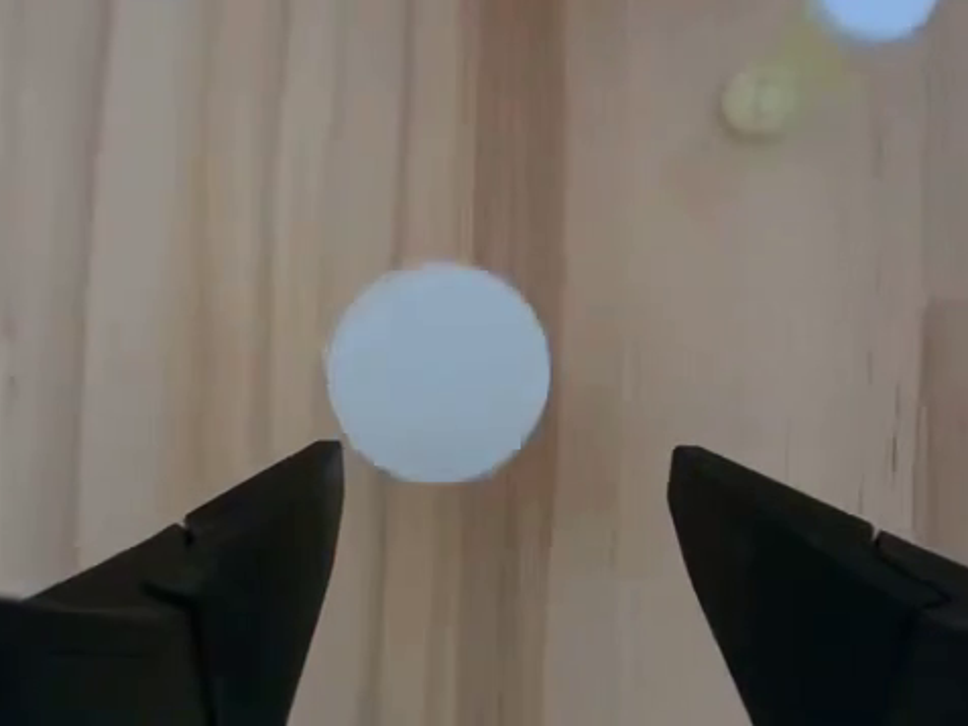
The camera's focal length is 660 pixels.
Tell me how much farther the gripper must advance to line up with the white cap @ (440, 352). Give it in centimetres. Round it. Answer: 3 cm
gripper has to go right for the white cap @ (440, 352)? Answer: No
